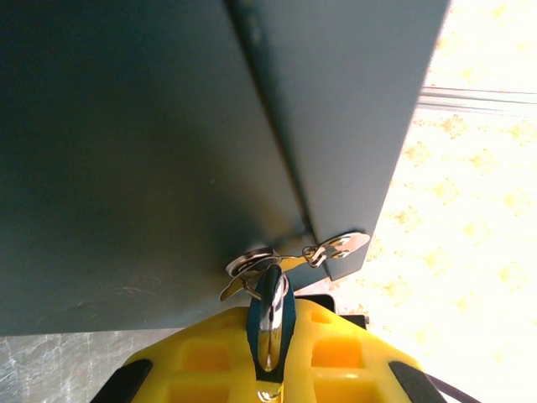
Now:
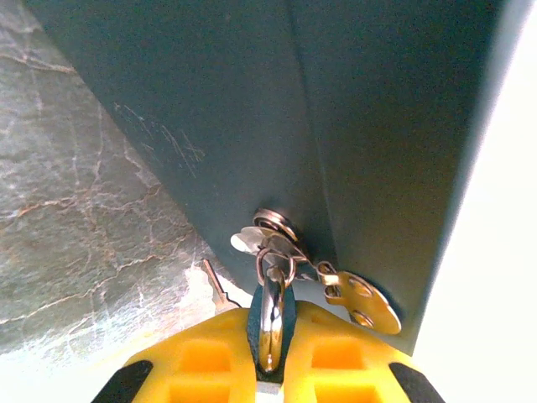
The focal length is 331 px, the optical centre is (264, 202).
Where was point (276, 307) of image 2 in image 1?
moved
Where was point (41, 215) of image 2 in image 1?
out of view
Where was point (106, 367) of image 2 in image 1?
out of view
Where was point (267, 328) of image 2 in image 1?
moved
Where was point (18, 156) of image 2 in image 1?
out of view
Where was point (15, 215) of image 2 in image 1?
out of view
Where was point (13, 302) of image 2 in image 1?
out of view
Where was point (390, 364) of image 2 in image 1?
on the gripper
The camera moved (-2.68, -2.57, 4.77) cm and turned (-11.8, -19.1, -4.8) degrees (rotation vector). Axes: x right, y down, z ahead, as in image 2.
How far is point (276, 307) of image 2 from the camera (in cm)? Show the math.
Same point in image 1: it moved, so can't triangulate
Depth ≈ 7.1 cm
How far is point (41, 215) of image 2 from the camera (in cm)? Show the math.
Same point in image 1: out of view, so can't triangulate
Depth ≈ 7.2 cm
